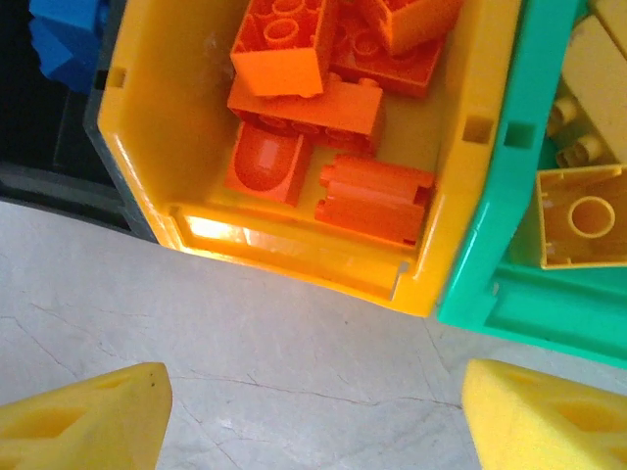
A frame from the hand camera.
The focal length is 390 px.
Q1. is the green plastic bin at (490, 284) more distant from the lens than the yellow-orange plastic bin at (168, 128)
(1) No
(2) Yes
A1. 1

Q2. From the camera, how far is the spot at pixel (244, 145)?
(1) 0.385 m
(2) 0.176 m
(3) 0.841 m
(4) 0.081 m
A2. 2

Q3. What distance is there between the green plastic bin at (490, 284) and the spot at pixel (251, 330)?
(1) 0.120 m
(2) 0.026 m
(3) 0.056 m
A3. 1

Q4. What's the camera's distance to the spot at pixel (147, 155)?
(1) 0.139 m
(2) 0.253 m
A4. 1

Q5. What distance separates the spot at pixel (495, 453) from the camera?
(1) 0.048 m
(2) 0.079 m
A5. 2

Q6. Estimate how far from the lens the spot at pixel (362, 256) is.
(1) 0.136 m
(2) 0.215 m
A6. 1

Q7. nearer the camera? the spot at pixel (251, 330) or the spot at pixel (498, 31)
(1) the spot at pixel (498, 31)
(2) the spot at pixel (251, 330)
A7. 1

